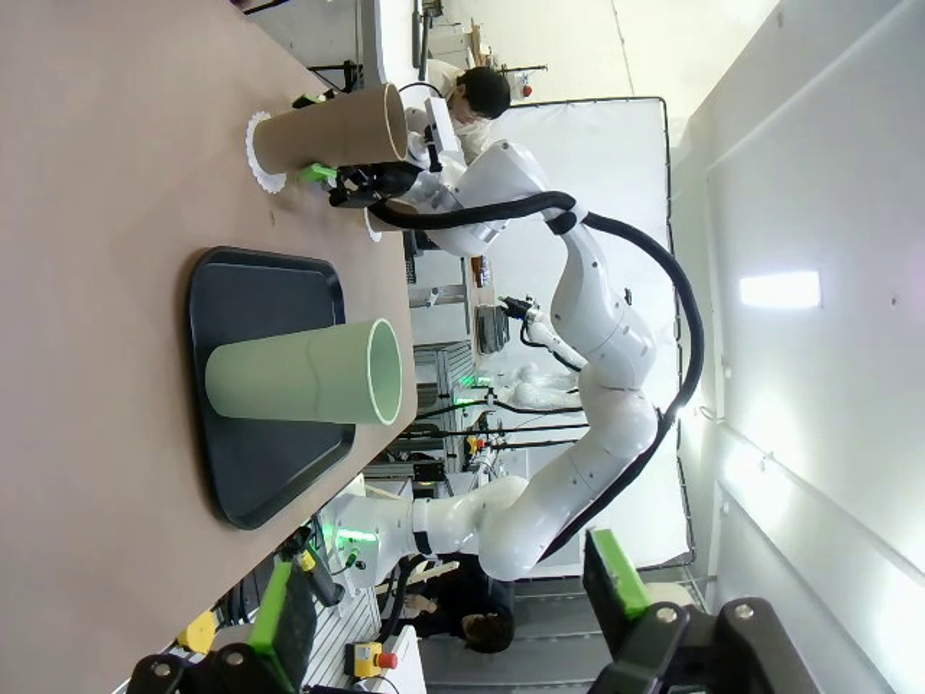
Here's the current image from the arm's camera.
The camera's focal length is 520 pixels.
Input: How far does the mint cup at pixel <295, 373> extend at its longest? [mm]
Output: I'd guess 177 millimeters.
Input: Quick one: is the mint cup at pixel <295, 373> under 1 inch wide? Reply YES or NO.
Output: NO
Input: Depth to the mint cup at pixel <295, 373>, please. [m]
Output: 0.39 meters.
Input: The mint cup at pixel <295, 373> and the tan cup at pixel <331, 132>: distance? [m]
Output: About 0.26 meters.
